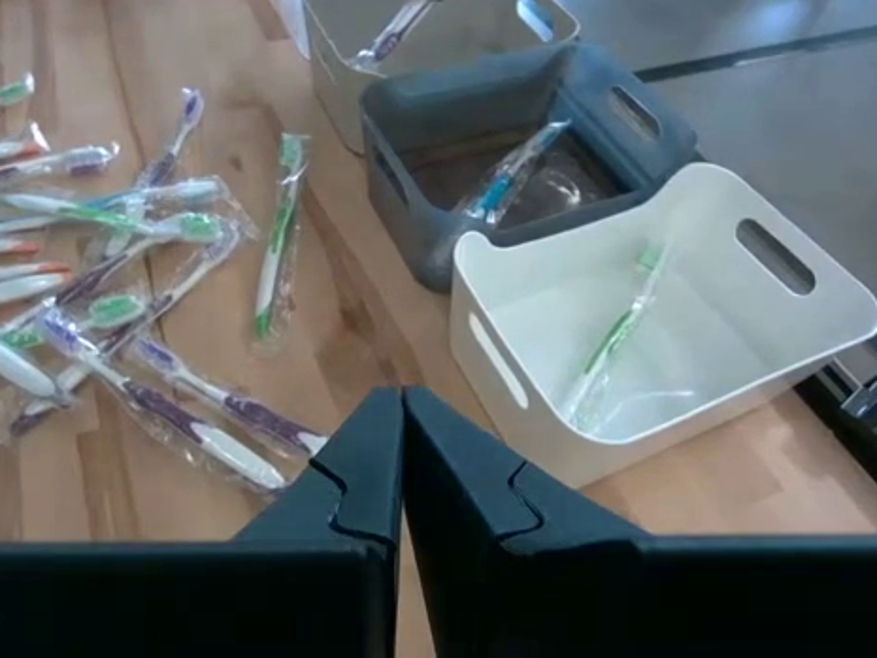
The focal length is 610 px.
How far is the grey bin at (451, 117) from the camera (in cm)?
43.2
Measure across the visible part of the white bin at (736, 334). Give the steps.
Actual size ≈ 20.6 cm
Edge pixels: (471, 384), (803, 234)
Size in pixels = √((803 - 471)² + (384 - 234)²) = 364 px
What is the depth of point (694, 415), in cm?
28.4
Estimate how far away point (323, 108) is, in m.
0.53
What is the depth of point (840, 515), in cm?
32.7
